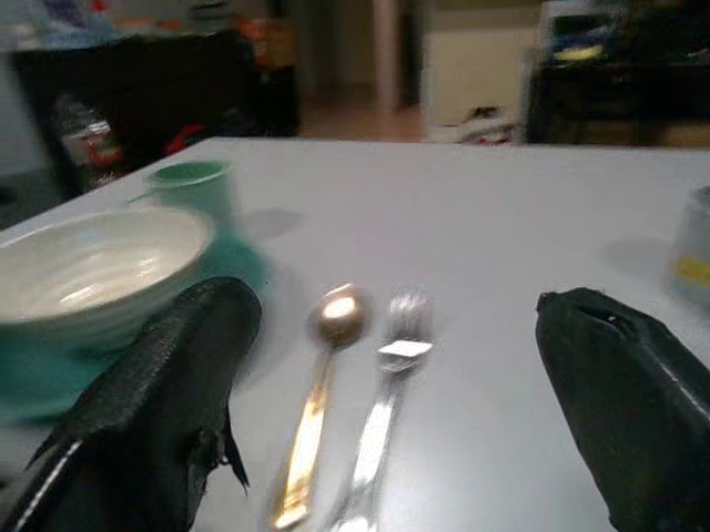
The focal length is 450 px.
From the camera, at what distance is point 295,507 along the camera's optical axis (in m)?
0.222

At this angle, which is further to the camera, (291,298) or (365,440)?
(291,298)

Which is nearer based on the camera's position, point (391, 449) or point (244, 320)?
point (244, 320)

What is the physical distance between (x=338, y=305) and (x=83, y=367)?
6.91 inches

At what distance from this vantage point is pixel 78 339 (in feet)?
0.890

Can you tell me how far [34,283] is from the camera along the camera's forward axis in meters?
0.329

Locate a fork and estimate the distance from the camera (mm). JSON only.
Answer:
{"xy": [391, 388], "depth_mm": 290}

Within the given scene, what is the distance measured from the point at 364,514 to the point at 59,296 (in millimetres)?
266

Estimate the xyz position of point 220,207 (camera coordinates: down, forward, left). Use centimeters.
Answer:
(-5.8, 44.1, 13.7)

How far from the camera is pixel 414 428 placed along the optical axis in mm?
263

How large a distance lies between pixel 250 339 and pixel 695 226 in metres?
0.354

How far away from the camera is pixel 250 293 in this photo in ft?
0.324

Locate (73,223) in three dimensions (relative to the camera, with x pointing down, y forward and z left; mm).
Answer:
(-35, 366, 234)

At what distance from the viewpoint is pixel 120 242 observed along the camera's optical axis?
1.208 ft

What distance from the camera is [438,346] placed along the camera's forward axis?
12.78 inches

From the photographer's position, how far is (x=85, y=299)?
33.4cm

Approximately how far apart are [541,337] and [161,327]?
7.6 centimetres

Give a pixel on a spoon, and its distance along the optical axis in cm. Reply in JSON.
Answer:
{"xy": [321, 377], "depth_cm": 29.8}

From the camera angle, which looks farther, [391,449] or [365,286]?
[365,286]
